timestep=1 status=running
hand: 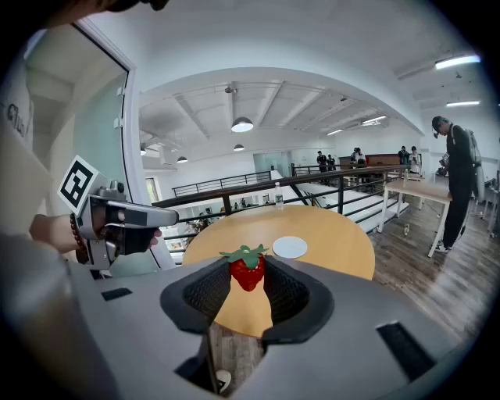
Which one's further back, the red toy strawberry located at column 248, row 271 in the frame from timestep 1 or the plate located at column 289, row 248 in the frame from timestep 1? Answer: the plate
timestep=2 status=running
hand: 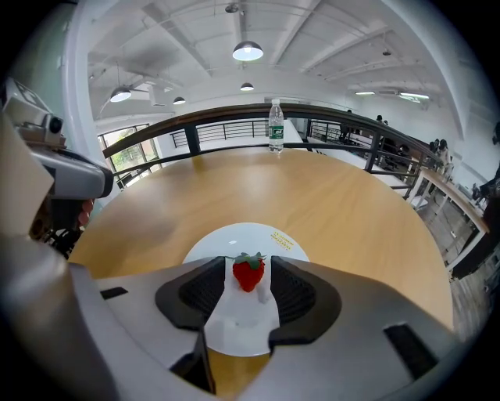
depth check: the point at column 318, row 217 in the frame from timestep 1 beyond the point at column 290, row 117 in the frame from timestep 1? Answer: nope
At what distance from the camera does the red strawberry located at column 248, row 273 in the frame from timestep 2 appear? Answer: roughly 0.09 m
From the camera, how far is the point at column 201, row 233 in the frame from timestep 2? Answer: roughly 0.18 m
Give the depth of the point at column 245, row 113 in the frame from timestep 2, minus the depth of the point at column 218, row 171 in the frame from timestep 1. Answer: -5.58 m
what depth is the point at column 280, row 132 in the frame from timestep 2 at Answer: roughly 0.46 m
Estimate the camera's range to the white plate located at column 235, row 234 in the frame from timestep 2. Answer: roughly 0.17 m
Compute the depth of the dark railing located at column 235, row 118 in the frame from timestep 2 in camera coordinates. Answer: roughly 0.57 m
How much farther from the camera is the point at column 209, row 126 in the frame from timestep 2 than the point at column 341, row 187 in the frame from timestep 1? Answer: 3.48 m
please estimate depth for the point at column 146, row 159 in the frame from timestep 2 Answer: roughly 4.08 m
